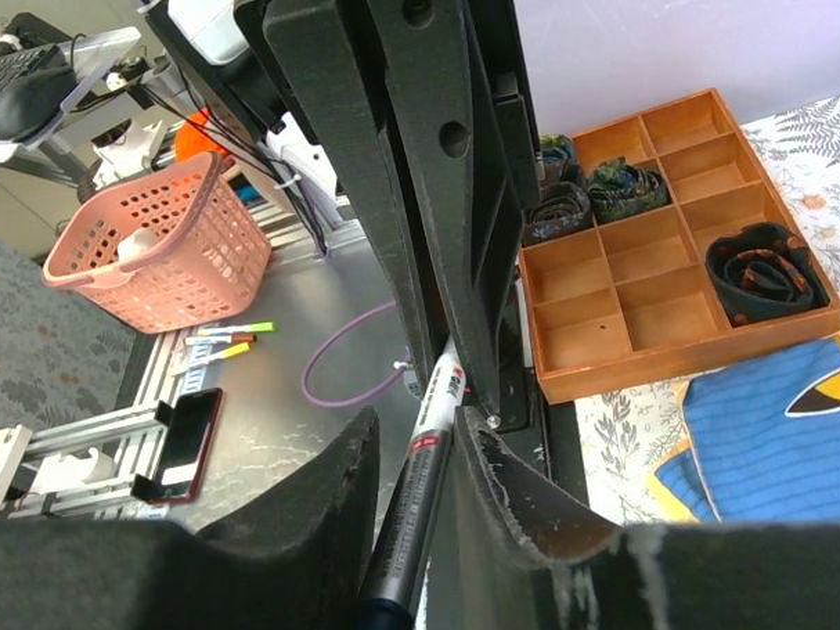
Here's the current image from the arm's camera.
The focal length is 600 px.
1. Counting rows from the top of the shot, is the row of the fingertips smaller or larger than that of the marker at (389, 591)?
Smaller.
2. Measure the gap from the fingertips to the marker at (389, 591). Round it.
6 centimetres.
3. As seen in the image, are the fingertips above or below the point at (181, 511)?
Above.
